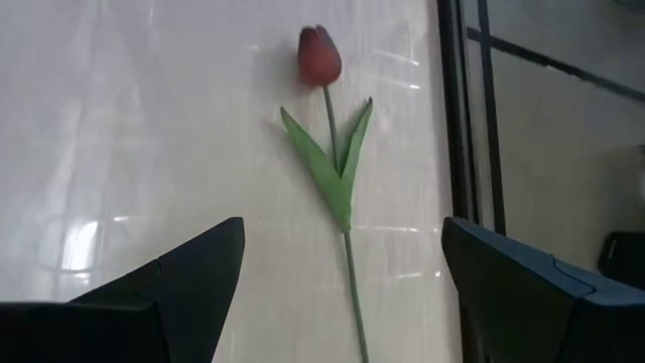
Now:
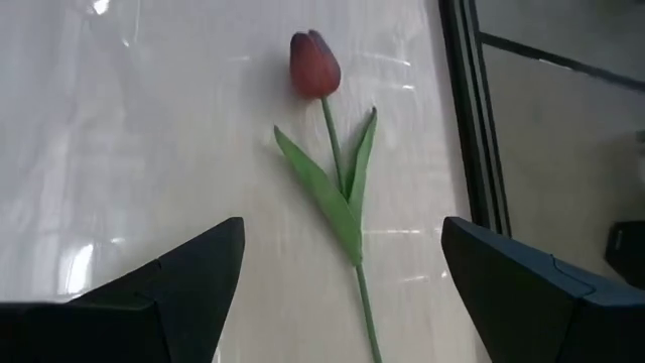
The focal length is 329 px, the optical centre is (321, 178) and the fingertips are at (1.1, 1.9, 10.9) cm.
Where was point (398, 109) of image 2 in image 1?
[392, 100]
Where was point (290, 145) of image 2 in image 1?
[294, 124]
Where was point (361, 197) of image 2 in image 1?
[353, 173]
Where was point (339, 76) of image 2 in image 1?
[340, 68]
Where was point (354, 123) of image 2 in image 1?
[352, 109]
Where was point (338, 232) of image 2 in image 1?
[330, 201]
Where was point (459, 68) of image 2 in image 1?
[450, 65]
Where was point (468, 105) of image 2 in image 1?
[456, 101]
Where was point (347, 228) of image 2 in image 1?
[338, 196]
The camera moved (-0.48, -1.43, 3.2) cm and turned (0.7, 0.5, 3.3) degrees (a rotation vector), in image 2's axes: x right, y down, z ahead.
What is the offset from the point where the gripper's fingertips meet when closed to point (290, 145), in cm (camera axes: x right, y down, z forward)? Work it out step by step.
In image 1: (294, 124)
Lens distortion: small
With the camera's turn undone = (294, 124) rotated by (-0.7, -0.5, -3.3) degrees = (288, 130)
Disparity in y = 130 - 145 = -15 px
Pixels from centre = 130 - 178 = -48 px
Depth = (focal length × move down - pixels from centre × move ahead) / disparity = (329 × (-1.43) - (-48) × 3.2) / (-15) = (-470.47 - (-153.6)) / (-15) = -316.87 / (-15) = 21.1 cm
Right of the camera = (x - centre x) × depth / focal length = (290 - 321) × 21.1 / 329 = -2.0 cm
Down from the camera = (y - centre y) × depth / focal length = (145 - 178) × 21.1 / 329 = -2.1 cm
Offset = (right, down, depth) - fingertips = (-2.0, -2.1, 21.1) - (1.1, 1.9, 10.9) = (-3.1, -4.0, 10.2) cm
Would the fingertips close on that exact spot? no
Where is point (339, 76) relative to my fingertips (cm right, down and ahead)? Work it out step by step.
In image 1: (340, 68)
Lens distortion: small
With the camera's turn undone = (340, 68) rotated by (-0.7, -0.5, -3.3) degrees = (331, 72)
Disparity in x = 331 - 339 = -8 px, too small to triangulate
Depth ≈ 22.5 cm
Right of the camera = (x - centre x) × depth / focal length = (339 - 321) × 22.5 / 329 = 1.2 cm
Down from the camera = (y - centre y) × depth / focal length = (76 - 178) × 22.5 / 329 = -7.0 cm
Offset = (right, down, depth) - fingertips = (1.2, -7.0, 22.5) - (1.1, 1.9, 10.9) = (0.1, -8.9, 11.6) cm
Would the fingertips close on that exact spot? no
